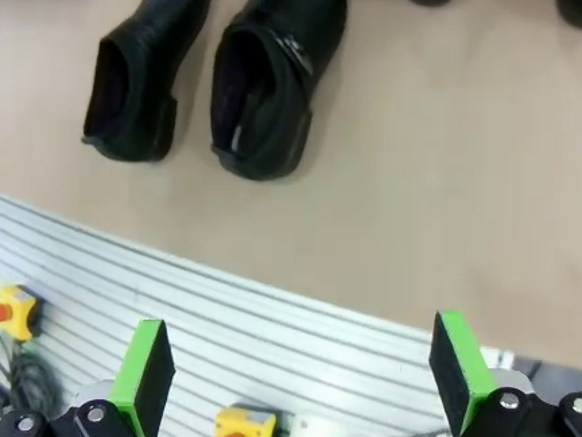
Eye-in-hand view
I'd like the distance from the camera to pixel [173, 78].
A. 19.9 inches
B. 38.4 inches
A

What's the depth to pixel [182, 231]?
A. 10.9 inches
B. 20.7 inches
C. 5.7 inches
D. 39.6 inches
B

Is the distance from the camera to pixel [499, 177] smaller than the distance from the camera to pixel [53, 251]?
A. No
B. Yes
B

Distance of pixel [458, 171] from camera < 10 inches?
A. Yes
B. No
B

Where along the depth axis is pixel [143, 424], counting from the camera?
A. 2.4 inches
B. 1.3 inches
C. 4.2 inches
C

